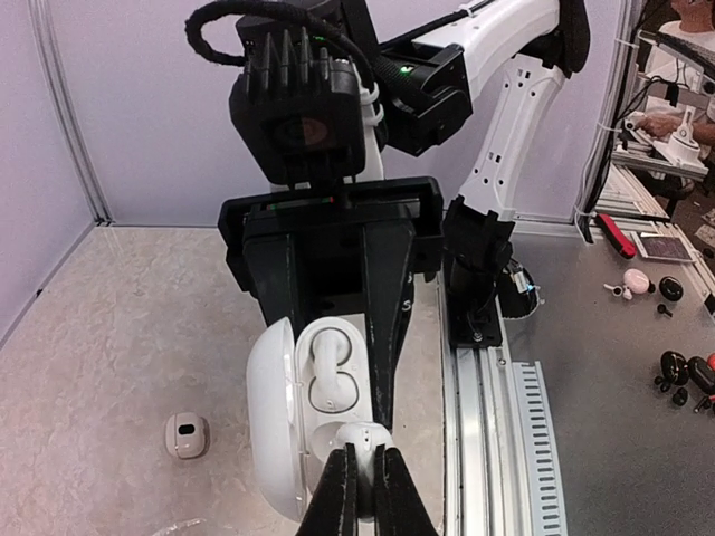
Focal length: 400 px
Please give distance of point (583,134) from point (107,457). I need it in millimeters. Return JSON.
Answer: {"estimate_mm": 848}
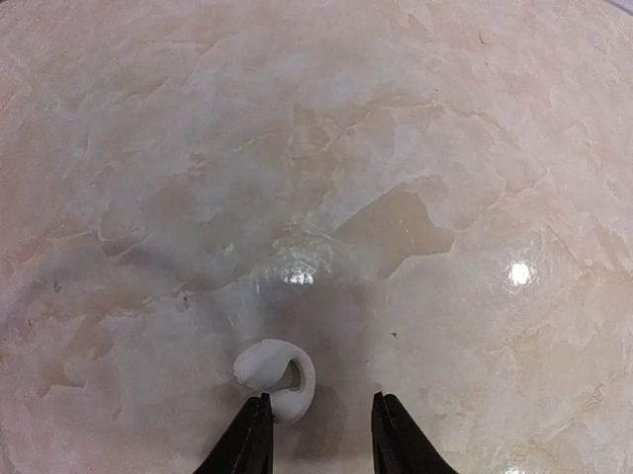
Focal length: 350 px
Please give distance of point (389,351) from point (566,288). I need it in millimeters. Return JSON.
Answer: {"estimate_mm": 82}
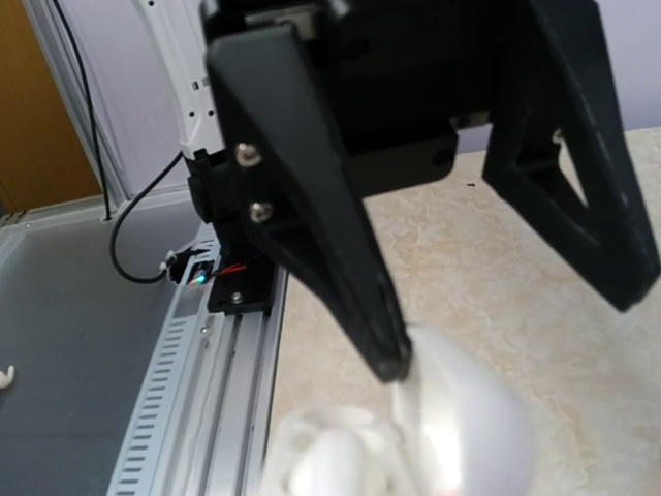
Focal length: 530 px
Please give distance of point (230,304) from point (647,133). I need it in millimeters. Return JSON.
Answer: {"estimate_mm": 610}
